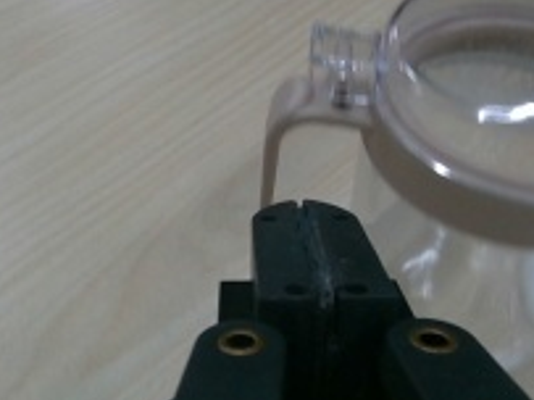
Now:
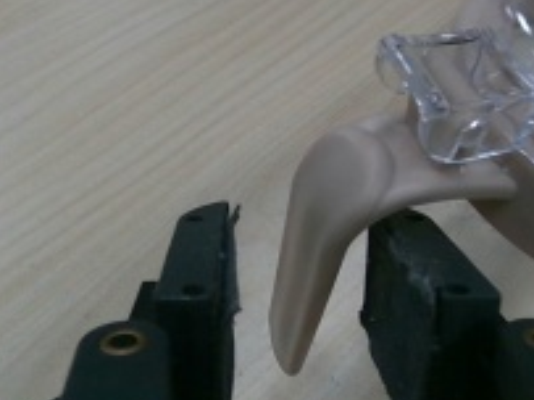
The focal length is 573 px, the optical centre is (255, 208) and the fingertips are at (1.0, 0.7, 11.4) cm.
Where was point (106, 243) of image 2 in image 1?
[104, 233]
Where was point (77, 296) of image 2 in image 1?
[81, 272]
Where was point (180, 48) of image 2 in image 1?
[166, 80]
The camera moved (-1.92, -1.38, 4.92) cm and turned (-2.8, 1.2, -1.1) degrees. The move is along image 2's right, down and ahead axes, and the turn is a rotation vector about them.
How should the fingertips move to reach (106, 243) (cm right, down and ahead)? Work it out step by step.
Match in image 1: (104, 233)
Lens distortion: small
Corrected for the turn = (104, 233) rotated by (2.8, -1.2, 1.1) degrees = (91, 202)
Parallax in y = 202 - 243 = -41 px
Pixels from centre = 202 - 208 = -6 px
Depth = (focal length * move down - pixels from centre * move ahead) / parallax = (573 * (-1.38) - (-6) * 4.92) / (-41) = (-790.74 - (-29.52)) / (-41) = -761.22 / (-41) = 18.6 cm
Right of the camera = (x - centre x) * depth / focal length = (106 - 255) * 18.6 / 573 = -4.8 cm
Down from the camera = (y - centre y) * depth / focal length = (243 - 208) * 18.6 / 573 = 1.1 cm
Offset = (right, down, depth) - fingertips = (-4.8, 1.1, 18.6) - (1.0, 0.7, 11.4) = (-5.8, 0.4, 7.2) cm
Is that point where the fingertips would close? no
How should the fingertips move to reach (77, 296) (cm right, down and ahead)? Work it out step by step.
Match in image 1: (81, 272)
Lens distortion: small
Corrected for the turn = (81, 272) rotated by (2.8, -1.2, 1.1) degrees = (68, 241)
Parallax in y = 241 - 296 = -55 px
Pixels from centre = 241 - 208 = 33 px
Depth = (focal length * move down - pixels from centre * move ahead) / parallax = (573 * (-1.38) - 33 * 4.92) / (-55) = (-790.74 - 162.36) / (-55) = -953.1 / (-55) = 17.3 cm
Right of the camera = (x - centre x) * depth / focal length = (77 - 255) * 17.3 / 573 = -5.4 cm
Down from the camera = (y - centre y) * depth / focal length = (296 - 208) * 17.3 / 573 = 2.7 cm
Offset = (right, down, depth) - fingertips = (-5.4, 2.7, 17.3) - (1.0, 0.7, 11.4) = (-6.4, 2.0, 5.9) cm
Is that point where the fingertips would close? no
